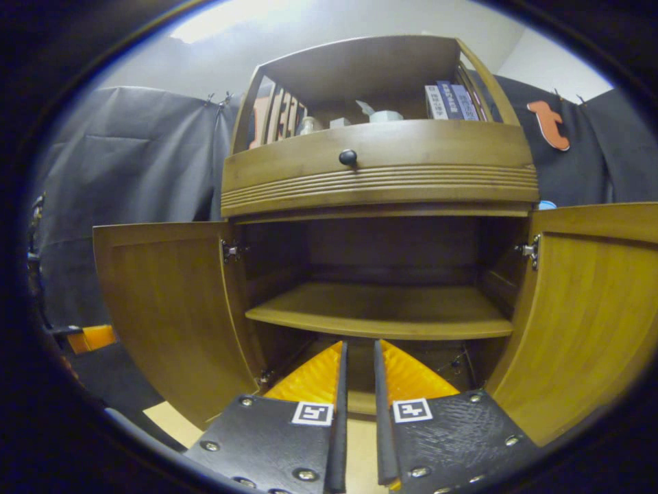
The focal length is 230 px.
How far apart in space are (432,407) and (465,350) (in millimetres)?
681

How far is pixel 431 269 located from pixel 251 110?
667mm

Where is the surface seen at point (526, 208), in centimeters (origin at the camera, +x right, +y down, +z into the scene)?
(24.9, -5.9, 19.5)

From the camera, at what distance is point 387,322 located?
345mm

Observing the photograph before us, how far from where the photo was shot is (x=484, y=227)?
1.449 ft

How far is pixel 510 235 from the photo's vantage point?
276 mm

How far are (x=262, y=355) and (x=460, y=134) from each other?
589 millimetres

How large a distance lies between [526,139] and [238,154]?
0.461 m

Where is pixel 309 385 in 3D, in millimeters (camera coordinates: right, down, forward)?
(-12, 75, 87)

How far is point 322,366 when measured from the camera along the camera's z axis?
0.354 ft

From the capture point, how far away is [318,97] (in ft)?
2.101

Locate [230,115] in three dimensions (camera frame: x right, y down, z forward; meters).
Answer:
(-0.499, -0.710, 0.817)

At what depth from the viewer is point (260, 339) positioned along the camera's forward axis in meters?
0.433

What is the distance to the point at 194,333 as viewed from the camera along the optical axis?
294mm

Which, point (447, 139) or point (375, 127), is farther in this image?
point (375, 127)

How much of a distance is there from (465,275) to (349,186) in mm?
439

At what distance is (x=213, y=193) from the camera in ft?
2.622

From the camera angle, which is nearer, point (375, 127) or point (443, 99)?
point (375, 127)

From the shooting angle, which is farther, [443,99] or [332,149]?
[443,99]

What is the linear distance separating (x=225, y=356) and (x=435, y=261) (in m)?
0.552

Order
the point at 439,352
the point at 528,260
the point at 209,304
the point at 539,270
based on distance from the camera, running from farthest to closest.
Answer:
1. the point at 439,352
2. the point at 209,304
3. the point at 528,260
4. the point at 539,270

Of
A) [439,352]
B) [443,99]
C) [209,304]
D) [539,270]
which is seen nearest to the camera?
[539,270]

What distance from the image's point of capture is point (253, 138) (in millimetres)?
752
